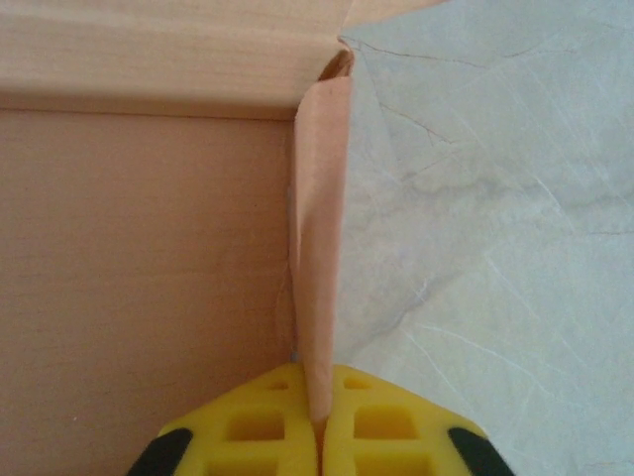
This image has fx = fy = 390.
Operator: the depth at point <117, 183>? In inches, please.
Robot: The camera is 3.5 in from point <117, 183>.
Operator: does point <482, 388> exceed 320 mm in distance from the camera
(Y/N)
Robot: N
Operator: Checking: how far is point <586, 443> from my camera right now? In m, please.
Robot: That's 0.149 m.
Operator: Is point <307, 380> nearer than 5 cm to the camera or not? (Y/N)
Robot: N
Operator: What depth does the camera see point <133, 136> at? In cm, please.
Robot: 8.9 cm from the camera.
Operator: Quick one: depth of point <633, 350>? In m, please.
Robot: Point <633, 350> sits about 0.155 m away.
